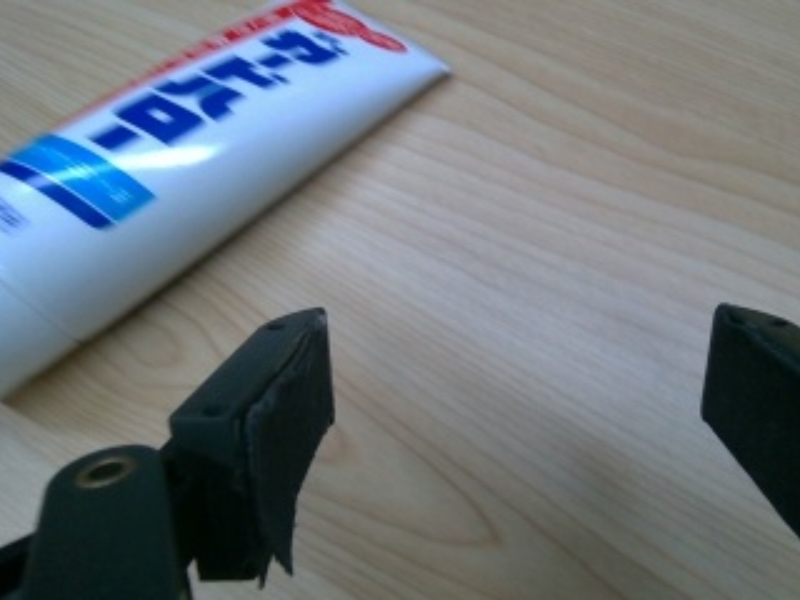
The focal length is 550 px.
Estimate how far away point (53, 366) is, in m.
0.137
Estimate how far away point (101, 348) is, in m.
0.139
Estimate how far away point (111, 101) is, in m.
0.132
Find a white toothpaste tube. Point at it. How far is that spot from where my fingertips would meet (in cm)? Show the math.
Where the fingertips would meet: at (514, 331), depth ~ 11.2 cm
White toothpaste tube: at (106, 206), depth ~ 12.0 cm
Forward = object depth - fingertip depth = 12.0 - 11.2 = 0.8 cm
Right of the fingertips ~ -9.0 cm
Down from the fingertips ~ -2.7 cm
Total distance = sqrt(forward**2 + right**2 + down**2) = sqrt(0.8**2 + (-9.0)**2 + (-2.7)**2) = 9.4 cm
